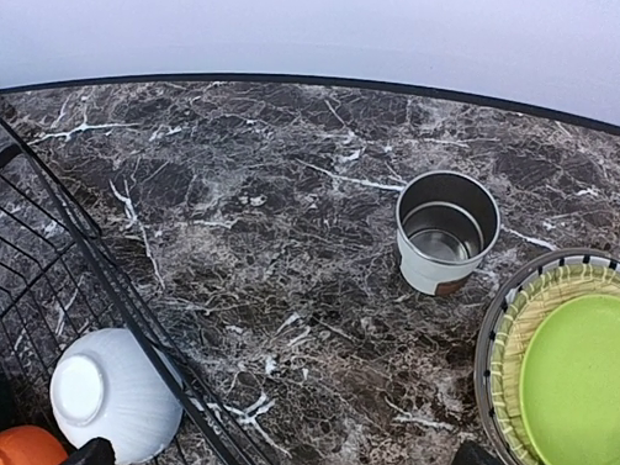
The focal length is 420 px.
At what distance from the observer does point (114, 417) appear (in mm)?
254

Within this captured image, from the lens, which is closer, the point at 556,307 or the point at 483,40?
the point at 556,307

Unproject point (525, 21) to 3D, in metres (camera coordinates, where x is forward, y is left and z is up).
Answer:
(0.360, -0.223, 0.217)

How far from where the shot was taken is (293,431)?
31.3 cm

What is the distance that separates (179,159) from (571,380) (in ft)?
1.451

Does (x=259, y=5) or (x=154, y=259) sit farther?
(x=259, y=5)

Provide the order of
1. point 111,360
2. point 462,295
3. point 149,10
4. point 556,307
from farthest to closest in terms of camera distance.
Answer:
1. point 149,10
2. point 462,295
3. point 556,307
4. point 111,360

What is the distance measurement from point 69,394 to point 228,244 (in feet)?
0.663

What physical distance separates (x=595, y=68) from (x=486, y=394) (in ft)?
1.202

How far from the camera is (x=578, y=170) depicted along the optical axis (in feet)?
1.269

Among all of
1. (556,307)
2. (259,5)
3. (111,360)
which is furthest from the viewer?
(259,5)

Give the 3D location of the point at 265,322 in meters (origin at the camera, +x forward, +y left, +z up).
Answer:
(0.360, 0.038, -0.078)

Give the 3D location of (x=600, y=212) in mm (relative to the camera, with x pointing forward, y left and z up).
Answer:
(362, -297, 24)

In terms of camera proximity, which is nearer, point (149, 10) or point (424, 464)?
point (424, 464)

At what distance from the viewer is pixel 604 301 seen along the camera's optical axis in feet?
0.917

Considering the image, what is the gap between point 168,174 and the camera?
45.4cm

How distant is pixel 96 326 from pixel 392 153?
348 millimetres

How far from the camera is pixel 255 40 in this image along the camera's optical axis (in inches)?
18.97

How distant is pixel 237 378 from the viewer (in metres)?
0.340

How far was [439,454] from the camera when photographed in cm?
28.9

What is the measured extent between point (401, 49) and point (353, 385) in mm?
357

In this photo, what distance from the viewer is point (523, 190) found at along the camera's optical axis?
0.384 meters

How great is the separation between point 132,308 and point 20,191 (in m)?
0.278
